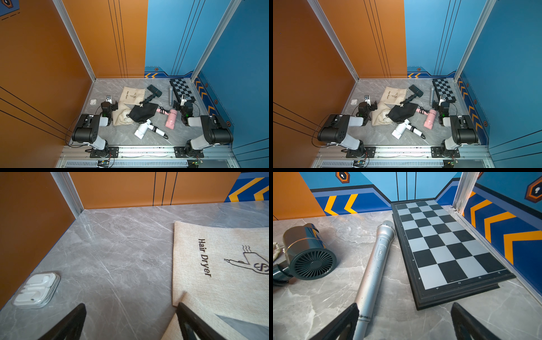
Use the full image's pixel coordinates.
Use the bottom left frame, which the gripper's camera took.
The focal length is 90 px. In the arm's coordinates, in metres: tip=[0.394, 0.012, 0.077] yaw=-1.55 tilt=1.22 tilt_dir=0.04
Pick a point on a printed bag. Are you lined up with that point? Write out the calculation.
Printed bag: at (218, 266)
Going straight down, the gripper lands at: (134, 320)
Error right in the picture ≈ 0.164 m
Error up in the picture ≈ 0.078 m
Picture right, in the arm's axes = (cos(yaw), sin(yaw)) = (cos(-1.55), sin(-1.55)) = (0.021, -1.000)
Picture up, in the arm's axes = (-sin(yaw), cos(yaw)) = (1.000, 0.021)
Move = error right · picture right + error up · picture up = 0.164 · (0.021, -1.000) + 0.078 · (1.000, 0.021) = (0.081, -0.162) m
Goal = tip + move = (0.394, 0.012) + (0.081, -0.162) = (0.475, -0.150) m
Length of the move = √(0.081² + (-0.162)²) = 0.181 m
Lined up (within 0.02 m)? 0.181 ≥ 0.02, so no
